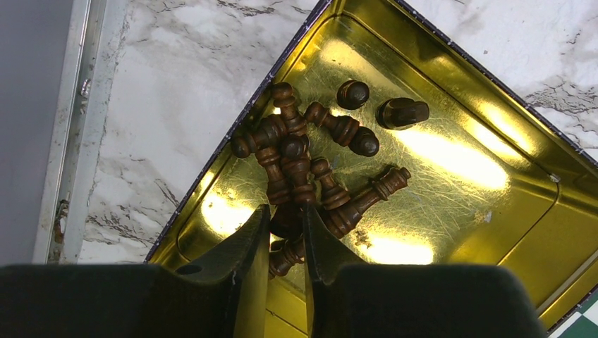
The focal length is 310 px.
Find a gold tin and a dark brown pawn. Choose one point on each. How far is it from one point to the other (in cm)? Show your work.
Gold tin: pixel (497, 203), depth ≈ 18.0 cm
Dark brown pawn: pixel (335, 193), depth ≈ 16.4 cm
Offset across the image ≈ 9.8 cm
Depth offset = 18.0 − 16.4 = 1.6 cm
Straight-line distance = √(offset across the image² + depth offset²) = √(9.8² + 1.6²) = 9.9 cm
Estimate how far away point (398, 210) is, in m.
0.183
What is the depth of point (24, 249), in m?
0.211
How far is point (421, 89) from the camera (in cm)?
16.7
